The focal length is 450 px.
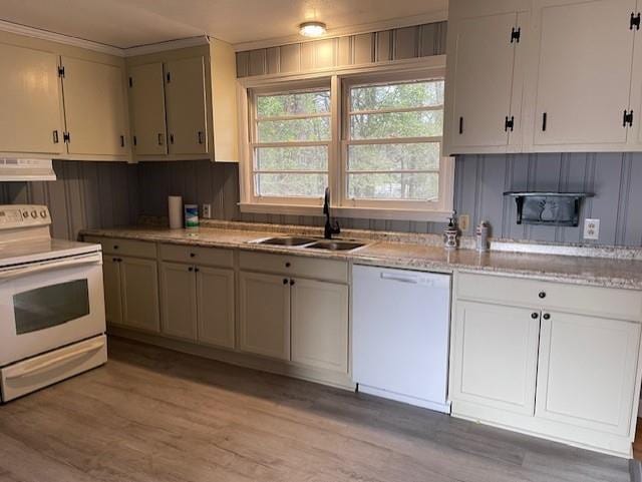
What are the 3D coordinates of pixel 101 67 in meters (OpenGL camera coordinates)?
(-1.73, 1.37, -3.58)

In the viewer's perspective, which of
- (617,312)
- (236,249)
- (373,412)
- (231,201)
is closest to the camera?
(617,312)

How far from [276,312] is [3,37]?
101 inches

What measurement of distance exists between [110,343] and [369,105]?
9.04 ft

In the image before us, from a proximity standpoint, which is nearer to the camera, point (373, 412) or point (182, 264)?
point (373, 412)

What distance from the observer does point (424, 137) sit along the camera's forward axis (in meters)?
3.05

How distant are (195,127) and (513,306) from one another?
8.48 ft

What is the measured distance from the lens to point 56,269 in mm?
2912

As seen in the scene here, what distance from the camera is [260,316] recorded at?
10.0ft

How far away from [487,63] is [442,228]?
105cm

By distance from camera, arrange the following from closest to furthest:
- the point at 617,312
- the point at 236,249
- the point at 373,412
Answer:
the point at 617,312, the point at 373,412, the point at 236,249

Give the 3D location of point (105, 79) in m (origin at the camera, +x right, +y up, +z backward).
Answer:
(-1.72, 1.29, -3.62)

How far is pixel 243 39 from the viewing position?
3.41m

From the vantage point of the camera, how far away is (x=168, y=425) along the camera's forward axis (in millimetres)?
2477

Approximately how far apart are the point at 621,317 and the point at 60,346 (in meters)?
3.23

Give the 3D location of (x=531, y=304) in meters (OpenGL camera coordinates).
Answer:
(1.05, -0.32, -2.26)

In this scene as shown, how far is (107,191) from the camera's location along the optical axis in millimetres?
4004

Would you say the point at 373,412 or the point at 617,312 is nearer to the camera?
the point at 617,312

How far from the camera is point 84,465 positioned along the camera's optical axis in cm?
213

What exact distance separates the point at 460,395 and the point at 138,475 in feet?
5.49

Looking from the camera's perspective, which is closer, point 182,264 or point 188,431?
point 188,431

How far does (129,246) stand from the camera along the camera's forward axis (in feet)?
11.6

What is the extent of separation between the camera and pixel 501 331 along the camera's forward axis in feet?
7.69
